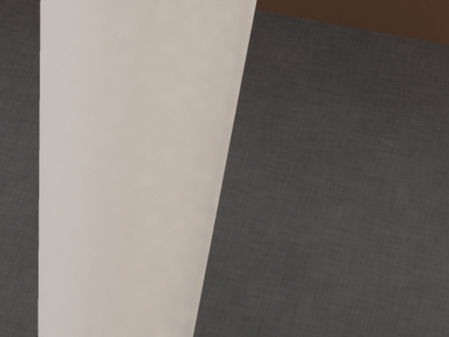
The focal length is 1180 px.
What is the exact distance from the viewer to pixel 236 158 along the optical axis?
1.004m

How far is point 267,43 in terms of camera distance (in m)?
1.072

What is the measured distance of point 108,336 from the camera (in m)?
0.559

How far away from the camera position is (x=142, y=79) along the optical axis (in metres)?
0.429

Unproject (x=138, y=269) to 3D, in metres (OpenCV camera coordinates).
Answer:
(-0.038, 0.044, 0.519)

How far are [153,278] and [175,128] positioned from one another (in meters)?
0.099

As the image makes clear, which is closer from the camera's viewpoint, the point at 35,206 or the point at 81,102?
the point at 81,102

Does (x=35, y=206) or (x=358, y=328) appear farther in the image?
(x=35, y=206)

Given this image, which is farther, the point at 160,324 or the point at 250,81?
the point at 250,81

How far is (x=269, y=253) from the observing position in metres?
0.952

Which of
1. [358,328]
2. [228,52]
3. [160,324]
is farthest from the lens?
[358,328]

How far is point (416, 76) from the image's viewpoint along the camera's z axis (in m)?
1.043

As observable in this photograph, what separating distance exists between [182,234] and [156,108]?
8.8cm

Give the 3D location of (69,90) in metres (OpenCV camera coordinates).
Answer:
(-0.058, -0.030, 0.447)

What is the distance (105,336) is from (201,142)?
0.136 meters

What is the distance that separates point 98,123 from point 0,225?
550 millimetres

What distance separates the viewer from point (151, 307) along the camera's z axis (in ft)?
1.791

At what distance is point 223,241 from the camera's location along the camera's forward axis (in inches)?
37.78

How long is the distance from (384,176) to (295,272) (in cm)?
11.7

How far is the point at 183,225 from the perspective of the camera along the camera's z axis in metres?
0.507

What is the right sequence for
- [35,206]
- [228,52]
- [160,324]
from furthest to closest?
[35,206], [160,324], [228,52]

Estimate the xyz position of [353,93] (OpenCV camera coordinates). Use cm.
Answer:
(11.3, -6.6, 103.6)

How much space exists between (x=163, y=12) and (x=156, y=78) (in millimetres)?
32
